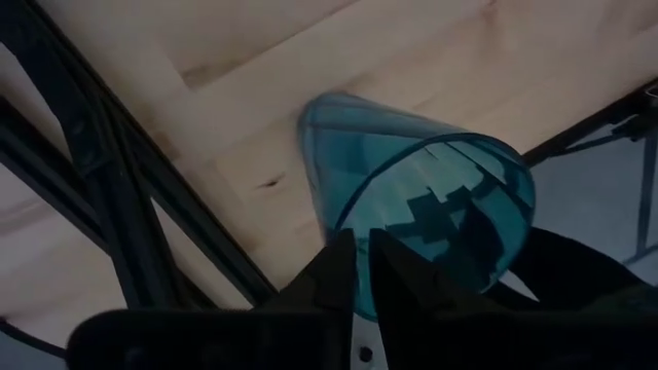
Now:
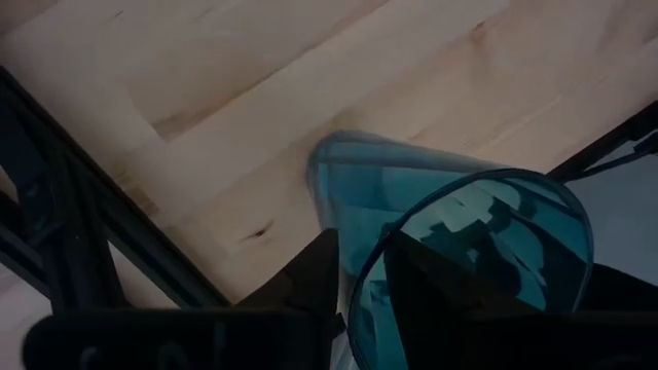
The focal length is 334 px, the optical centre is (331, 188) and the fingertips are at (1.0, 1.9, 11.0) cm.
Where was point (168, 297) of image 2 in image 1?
[196, 246]
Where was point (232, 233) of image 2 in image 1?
[247, 181]
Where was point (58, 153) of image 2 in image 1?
[95, 93]
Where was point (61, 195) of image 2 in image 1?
[104, 134]
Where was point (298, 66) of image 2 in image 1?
[315, 31]
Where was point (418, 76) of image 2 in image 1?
[428, 48]
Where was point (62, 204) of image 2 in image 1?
[106, 142]
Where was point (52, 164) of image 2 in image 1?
[93, 103]
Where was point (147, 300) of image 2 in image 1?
[176, 246]
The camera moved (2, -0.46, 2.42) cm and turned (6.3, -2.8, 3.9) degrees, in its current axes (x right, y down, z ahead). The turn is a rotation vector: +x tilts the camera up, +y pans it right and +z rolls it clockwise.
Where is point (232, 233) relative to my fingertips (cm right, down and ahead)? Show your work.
Match in image 1: (247, 181)
Lens distortion: small
Corrected for the turn = (247, 181) rotated by (-6.3, 2.8, -3.9) degrees = (265, 223)
Shift in x = 265 - 232 = 33 px
Pixels from centre = 265 - 331 = -66 px
Depth = (focal length * move right - pixels from centre * move ahead) / shift = (334 * 2 - (-66) * 2.42) / 33 = (668 - (-159.72)) / 33 = 827.72 / 33 = 25.1 cm
Right of the camera = (x - centre x) * depth / focal length = (232 - 331) * 25.1 / 334 = -7.4 cm
Down from the camera = (y - centre y) * depth / focal length = (233 - 188) * 25.1 / 334 = 3.4 cm
From the fingertips = (right, down, depth) - fingertips = (-7.4, 3.4, 25.1) - (1.0, 1.9, 11.0) = (-8.4, 1.5, 14.1) cm
Between the fingers? no
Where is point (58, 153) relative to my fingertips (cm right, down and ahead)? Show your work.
Match in image 1: (95, 93)
Lens distortion: small
Corrected for the turn = (95, 93) rotated by (-6.3, 2.8, -3.9) degrees = (119, 149)
Shift in x = 119 - 58 = 61 px
Pixels from centre = 119 - 331 = -212 px
Depth = (focal length * move right - pixels from centre * move ahead) / shift = (334 * 2 - (-212) * 2.42) / 61 = (668 - (-513.04)) / 61 = 1181.04 / 61 = 19.4 cm
Right of the camera ~ -16.1 cm
Down from the camera ~ -2.0 cm
From the fingertips = (right, down, depth) - fingertips = (-16.1, -2.0, 19.4) - (1.0, 1.9, 11.0) = (-17.1, -3.9, 8.4) cm
Between the fingers? no
